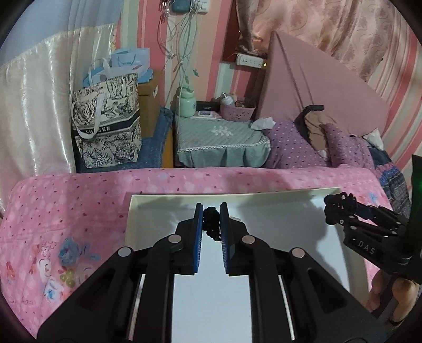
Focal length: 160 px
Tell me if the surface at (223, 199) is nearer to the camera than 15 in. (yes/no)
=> Yes
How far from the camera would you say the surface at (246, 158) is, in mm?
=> 802 mm
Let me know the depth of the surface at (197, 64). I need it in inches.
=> 28.9 in
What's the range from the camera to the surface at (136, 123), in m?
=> 0.543 m
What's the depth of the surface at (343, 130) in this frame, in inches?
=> 36.6 in
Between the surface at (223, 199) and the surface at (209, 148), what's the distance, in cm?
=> 55.0 cm
